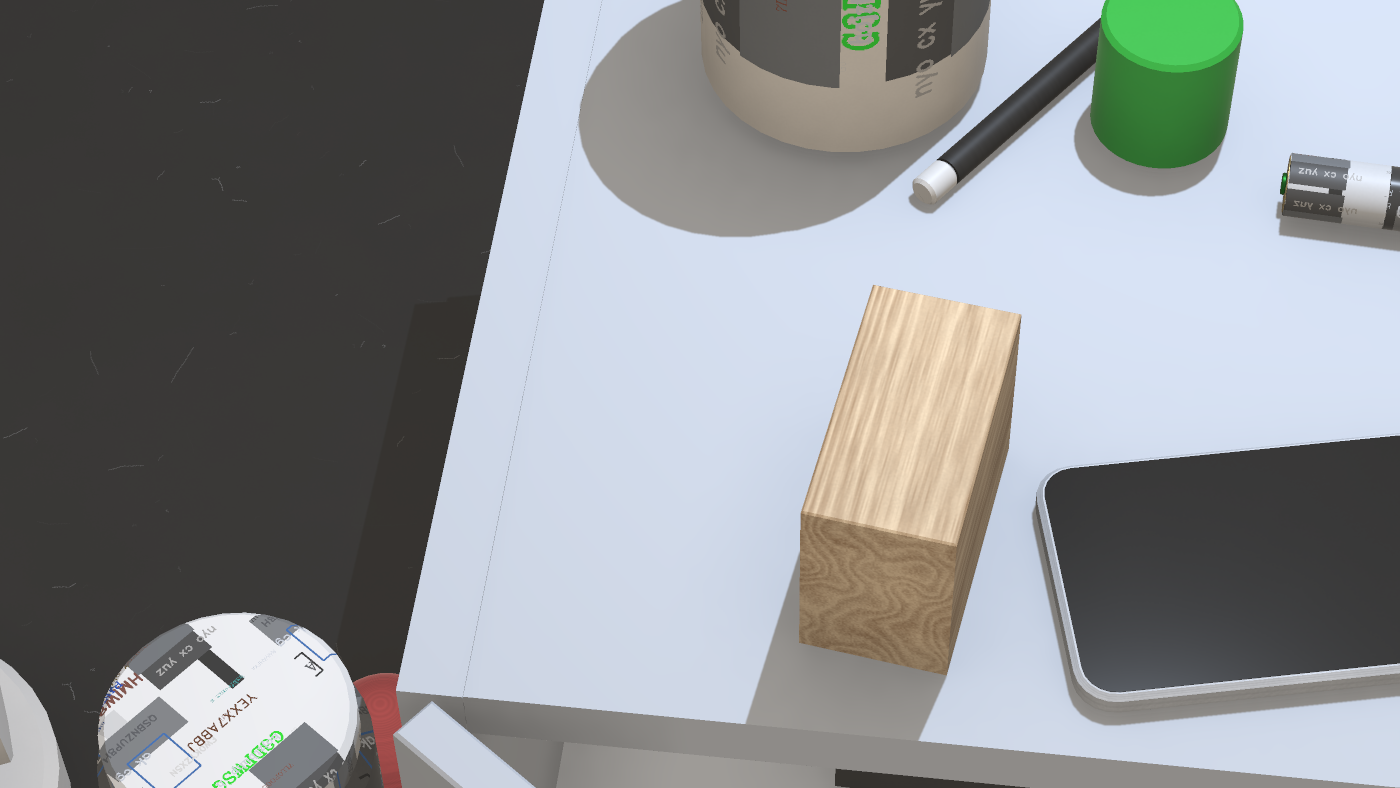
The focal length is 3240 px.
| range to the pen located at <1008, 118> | 37.4 in |
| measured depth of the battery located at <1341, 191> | 36.3 in |
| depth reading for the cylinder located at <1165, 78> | 36.1 in |
